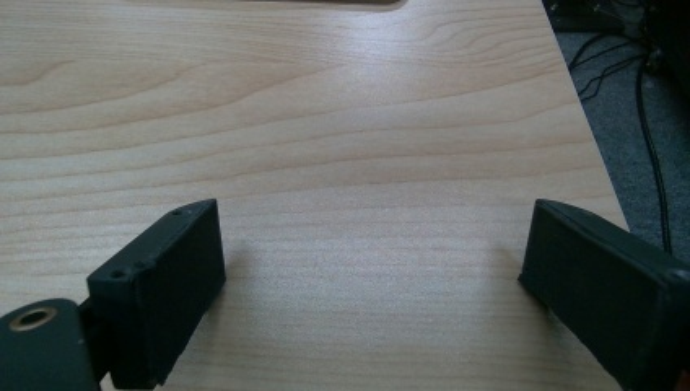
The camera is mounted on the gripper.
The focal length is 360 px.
Relative to the camera, pixel (663, 153) sits at a depth of 93.2 cm.
From where the picture was taken, pixel (288, 116) is about 12.7 cm away.
Pixel (562, 109) is at a depth of 12.8 cm.
From the camera's viewpoint, the closer of pixel (340, 233) and pixel (570, 281) is pixel (570, 281).
Ranking pixel (653, 210) and pixel (422, 295) by depth, the farther comes out as pixel (653, 210).
The straight-line distance between pixel (422, 295) and pixel (663, 153) is 118.2 cm.
From pixel (562, 109) to pixel (340, 233) it is 9.4 cm.
